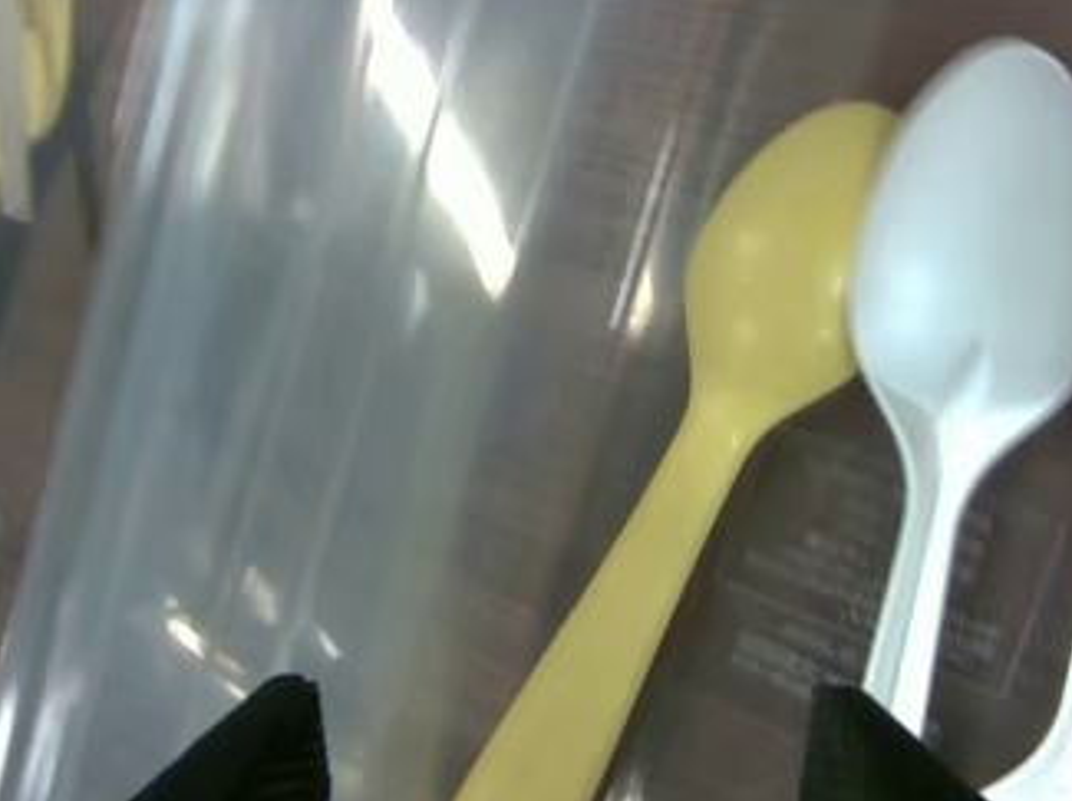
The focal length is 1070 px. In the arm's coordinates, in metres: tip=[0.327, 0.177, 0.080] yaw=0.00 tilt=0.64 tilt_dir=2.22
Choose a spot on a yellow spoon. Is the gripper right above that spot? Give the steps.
Yellow spoon: at (766, 281)
Spot straight below the gripper: (791, 583)
Gap right in the image ≈ -0.002 m
Gap up in the image ≈ 0.050 m
Image right, in the arm's axes = (cos(yaw), sin(yaw)) = (cos(0.00), sin(0.00)) = (1.000, 0.000)
Image up, in the arm's axes = (-sin(yaw), cos(yaw)) = (0.000, 1.000)
Move = gap right × image right + gap up × image up = -0.002 × (1.000, 0.000) + 0.050 × (0.000, 1.000) = (-0.002, 0.050) m
Target = tip + move = (0.327, 0.177) + (-0.002, 0.050) = (0.325, 0.227) m
Length of the move = √((-0.002)² + 0.050²) = 0.050 m
Lined up (within 0.02 m)? 0.050 ≥ 0.02, so no
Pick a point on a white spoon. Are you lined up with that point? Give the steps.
White spoon: at (987, 245)
Spot straight below the gripper: (791, 583)
Gap right in the image ≈ 0.032 m
Gap up in the image ≈ 0.053 m
Image right, in the arm's axes = (cos(yaw), sin(yaw)) = (cos(0.00), sin(0.00)) = (1.000, 0.000)
Image up, in the arm's axes = (-sin(yaw), cos(yaw)) = (0.000, 1.000)
Move = gap right × image right + gap up × image up = 0.032 × (1.000, 0.000) + 0.053 × (0.000, 1.000) = (0.032, 0.053) m
Target = tip + move = (0.327, 0.177) + (0.032, 0.053) = (0.359, 0.230) m
Length of the move = √(0.032² + 0.053²) = 0.062 m
Lined up (within 0.02 m)? 0.062 ≥ 0.02, so no
